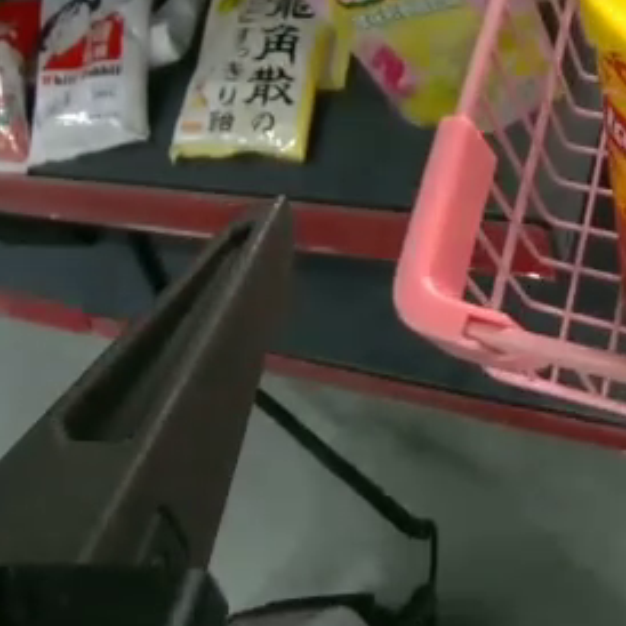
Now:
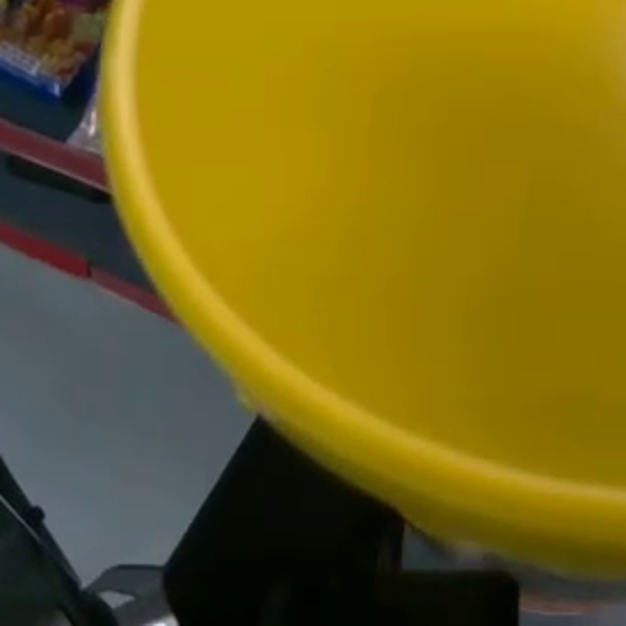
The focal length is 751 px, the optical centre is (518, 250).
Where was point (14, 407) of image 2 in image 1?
hidden
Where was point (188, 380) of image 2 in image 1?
hidden
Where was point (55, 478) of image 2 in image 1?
hidden
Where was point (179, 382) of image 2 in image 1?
hidden
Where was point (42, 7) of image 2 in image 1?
out of view
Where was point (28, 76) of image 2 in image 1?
out of view
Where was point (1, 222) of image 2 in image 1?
[0, 295]
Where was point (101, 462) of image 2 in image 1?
hidden
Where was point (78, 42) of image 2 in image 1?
out of view
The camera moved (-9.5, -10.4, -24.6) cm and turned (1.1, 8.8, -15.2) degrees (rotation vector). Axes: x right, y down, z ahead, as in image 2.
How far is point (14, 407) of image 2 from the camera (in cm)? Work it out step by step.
Same point in image 1: hidden, so can't triangulate
Estimated depth: about 126.5 cm
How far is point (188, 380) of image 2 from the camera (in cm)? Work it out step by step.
Same point in image 1: hidden, so can't triangulate
Estimated depth: about 124.7 cm
